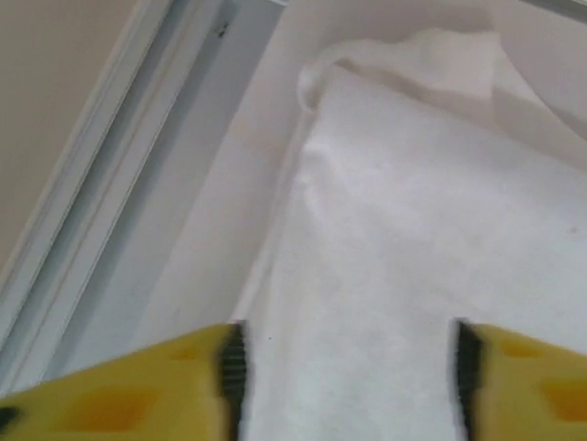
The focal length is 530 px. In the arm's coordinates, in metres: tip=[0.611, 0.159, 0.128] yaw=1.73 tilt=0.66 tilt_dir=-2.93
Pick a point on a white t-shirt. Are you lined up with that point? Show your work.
White t-shirt: at (490, 235)
Going straight down, the gripper lands at: (362, 308)
Error right in the image ≈ 0.049 m
Error up in the image ≈ 0.026 m
Image right, in the arm's axes = (cos(yaw), sin(yaw)) = (cos(1.73), sin(1.73)) = (-0.159, 0.987)
Image up, in the arm's axes = (-sin(yaw), cos(yaw)) = (-0.987, -0.159)
Move = error right × image right + error up × image up = 0.049 × (-0.159, 0.987) + 0.026 × (-0.987, -0.159) = (-0.033, 0.044) m
New position = tip + move = (0.611, 0.159) + (-0.033, 0.044) = (0.578, 0.203) m
Length of the move = √((-0.033)² + 0.044²) = 0.055 m
Lined up (within 0.02 m)? 0.055 ≥ 0.02, so no
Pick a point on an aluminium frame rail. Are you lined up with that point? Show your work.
Aluminium frame rail: at (108, 168)
Going straight down, the gripper lands at: (362, 308)
Error right in the image ≈ -0.108 m
Error up in the image ≈ 0.058 m
Image right, in the arm's axes = (cos(yaw), sin(yaw)) = (cos(1.73), sin(1.73)) = (-0.159, 0.987)
Image up, in the arm's axes = (-sin(yaw), cos(yaw)) = (-0.987, -0.159)
Move = error right × image right + error up × image up = -0.108 × (-0.159, 0.987) + 0.058 × (-0.987, -0.159) = (-0.040, -0.116) m
New position = tip + move = (0.611, 0.159) + (-0.040, -0.116) = (0.571, 0.043) m
Length of the move = √((-0.040)² + (-0.116)²) = 0.123 m
Lined up (within 0.02 m)? 0.123 ≥ 0.02, so no
